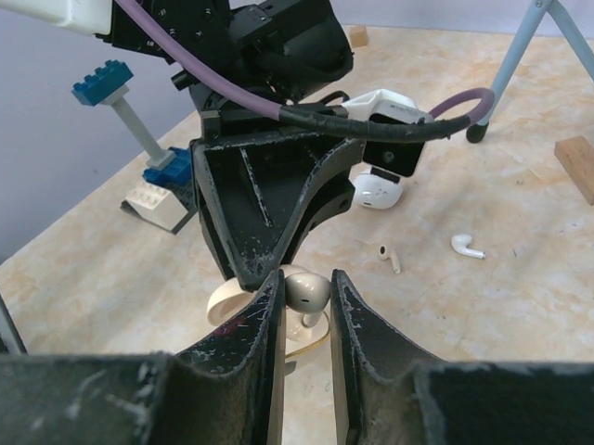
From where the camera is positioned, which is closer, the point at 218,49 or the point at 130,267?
the point at 218,49

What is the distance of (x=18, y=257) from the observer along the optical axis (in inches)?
23.80

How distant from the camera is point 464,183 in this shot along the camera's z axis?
0.398 m

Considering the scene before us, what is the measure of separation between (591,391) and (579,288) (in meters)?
0.323

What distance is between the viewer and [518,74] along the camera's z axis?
0.481 m

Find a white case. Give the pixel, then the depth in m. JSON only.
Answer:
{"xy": [377, 193], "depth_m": 0.401}

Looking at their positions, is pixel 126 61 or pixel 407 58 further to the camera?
pixel 126 61

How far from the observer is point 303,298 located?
0.141 metres

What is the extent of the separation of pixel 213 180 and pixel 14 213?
1.967ft

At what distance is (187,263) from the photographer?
1.526 ft

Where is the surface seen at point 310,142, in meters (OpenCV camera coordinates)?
(0.008, -0.045, 0.227)

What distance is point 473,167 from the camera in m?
0.407

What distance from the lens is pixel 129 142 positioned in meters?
0.723

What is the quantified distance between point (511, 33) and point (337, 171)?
48.4cm

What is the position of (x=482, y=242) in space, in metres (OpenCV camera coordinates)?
(0.165, 0.018, 0.346)

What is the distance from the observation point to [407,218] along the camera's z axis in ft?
1.292

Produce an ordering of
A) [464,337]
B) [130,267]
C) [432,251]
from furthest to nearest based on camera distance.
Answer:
1. [130,267]
2. [432,251]
3. [464,337]

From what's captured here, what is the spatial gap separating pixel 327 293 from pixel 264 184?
8.7cm
